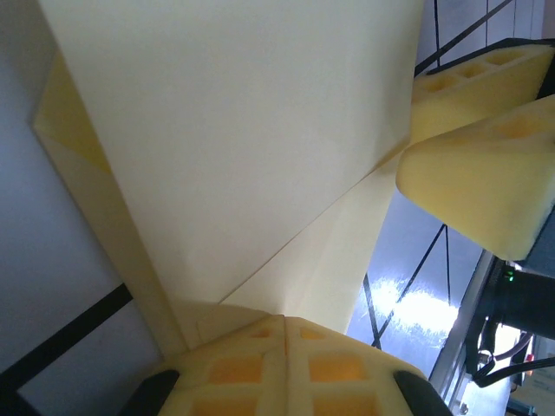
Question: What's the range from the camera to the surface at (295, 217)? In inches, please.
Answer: 3.6 inches.

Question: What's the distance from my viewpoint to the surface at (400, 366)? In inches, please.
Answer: 2.6 inches.

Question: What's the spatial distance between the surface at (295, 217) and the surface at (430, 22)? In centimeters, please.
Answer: 12.8 centimeters.

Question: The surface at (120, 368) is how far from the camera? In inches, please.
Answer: 2.6 inches.

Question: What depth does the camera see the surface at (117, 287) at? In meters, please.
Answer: 0.063 meters.

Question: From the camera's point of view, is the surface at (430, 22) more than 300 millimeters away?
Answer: No.

